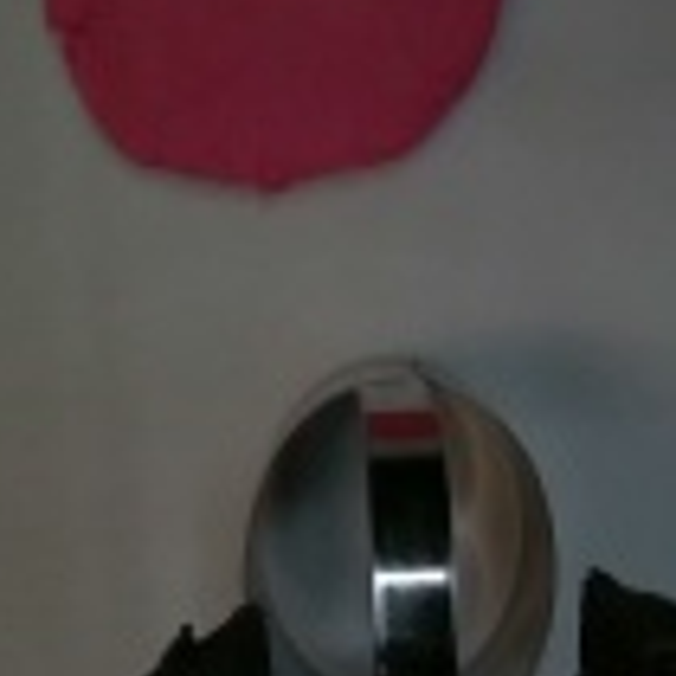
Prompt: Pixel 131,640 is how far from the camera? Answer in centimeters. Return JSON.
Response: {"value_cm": 22.8}

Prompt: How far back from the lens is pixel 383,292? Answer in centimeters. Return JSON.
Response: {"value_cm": 22.5}

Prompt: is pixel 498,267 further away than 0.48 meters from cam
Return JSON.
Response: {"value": false}

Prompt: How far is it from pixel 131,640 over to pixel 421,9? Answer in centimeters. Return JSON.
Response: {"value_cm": 12.2}

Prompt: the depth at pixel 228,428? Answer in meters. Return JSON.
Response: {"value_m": 0.226}

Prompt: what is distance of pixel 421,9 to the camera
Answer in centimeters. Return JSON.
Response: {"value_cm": 22.2}

